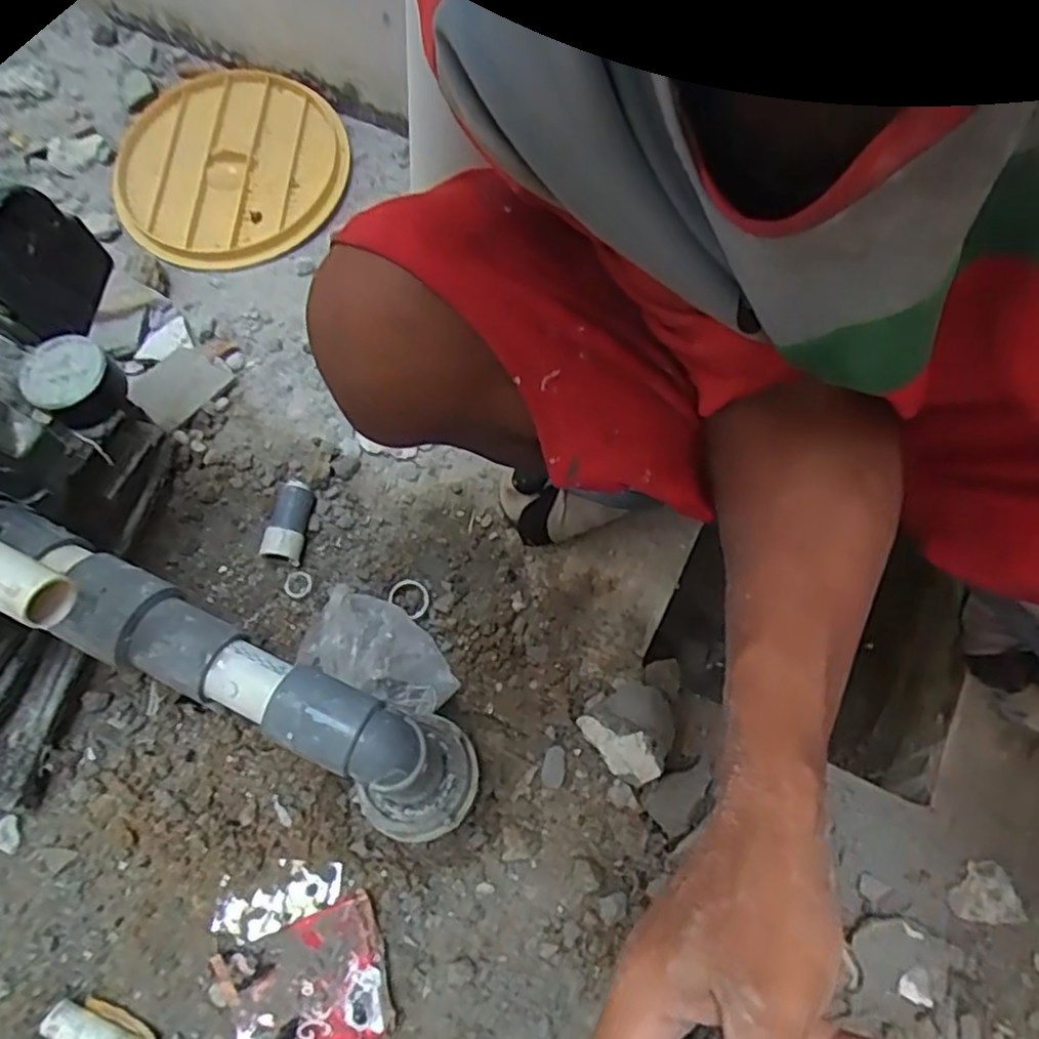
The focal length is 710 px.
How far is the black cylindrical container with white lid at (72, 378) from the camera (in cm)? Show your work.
Edge pixels: (34, 347), (109, 421)
Actual size ≈ 6.5 cm
Size in the image = √((109 − 34)² + (421 − 347)²) = 105 px
Depth = focal length × actual size ÷ size in the image = 710 × 6.5 ÷ 105 = 44.0 cm
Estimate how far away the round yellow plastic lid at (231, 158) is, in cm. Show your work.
Edge pixels: (112, 172), (351, 172)
Actual size ≈ 26.4 cm
Size in the image = 351 − 112 = 239 px
Depth = focal length × actual size ÷ size in the image = 710 × 26.4 ÷ 239 = 78.4 cm
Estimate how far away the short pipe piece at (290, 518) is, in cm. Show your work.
Edge pixels: (298, 481), (278, 559)
Actual size ≈ 7.1 cm
Size in the image = √((298 − 278)² + (559 − 481)²) = 81 px
Depth = focal length × actual size ÷ size in the image = 710 × 7.1 ÷ 81 = 62.2 cm
